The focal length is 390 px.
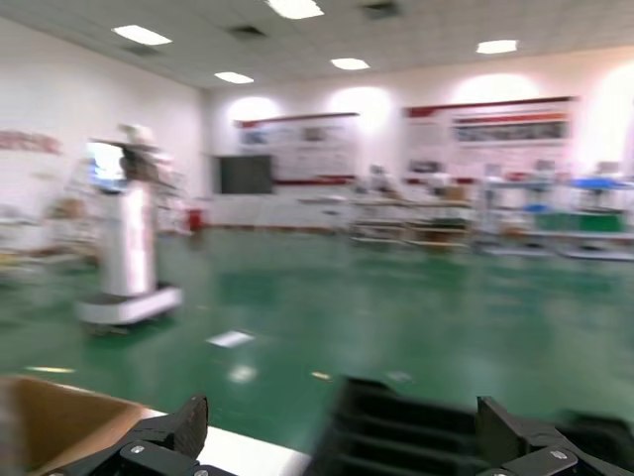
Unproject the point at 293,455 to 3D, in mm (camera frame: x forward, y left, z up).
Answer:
(621, 41, -346)

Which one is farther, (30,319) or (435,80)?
(435,80)

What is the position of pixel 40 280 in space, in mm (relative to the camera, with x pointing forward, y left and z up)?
(4796, 3484, -495)

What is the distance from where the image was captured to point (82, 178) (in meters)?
6.598

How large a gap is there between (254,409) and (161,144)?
724.7 cm

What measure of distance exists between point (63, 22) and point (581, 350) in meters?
7.620

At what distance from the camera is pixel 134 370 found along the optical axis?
7.928ft

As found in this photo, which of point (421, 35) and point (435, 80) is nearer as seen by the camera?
point (421, 35)

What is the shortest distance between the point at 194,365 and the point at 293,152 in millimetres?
6169

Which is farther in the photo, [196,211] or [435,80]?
[196,211]

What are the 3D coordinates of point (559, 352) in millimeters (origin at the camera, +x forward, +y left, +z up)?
(2603, -1627, -758)

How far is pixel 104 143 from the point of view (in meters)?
6.936

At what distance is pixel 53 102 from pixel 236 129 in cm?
335.8

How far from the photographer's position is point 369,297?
400.7 cm

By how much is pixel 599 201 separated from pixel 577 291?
2650 mm

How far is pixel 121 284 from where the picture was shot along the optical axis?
10.104ft

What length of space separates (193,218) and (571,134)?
7.361 metres

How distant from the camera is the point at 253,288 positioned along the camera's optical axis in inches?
171.62

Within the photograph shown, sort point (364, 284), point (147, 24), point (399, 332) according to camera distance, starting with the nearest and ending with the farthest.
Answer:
point (399, 332) < point (364, 284) < point (147, 24)

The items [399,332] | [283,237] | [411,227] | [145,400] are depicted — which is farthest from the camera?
[283,237]

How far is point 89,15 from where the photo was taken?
556.7 cm

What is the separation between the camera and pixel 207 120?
343.25 inches

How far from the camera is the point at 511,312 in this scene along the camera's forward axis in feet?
11.264
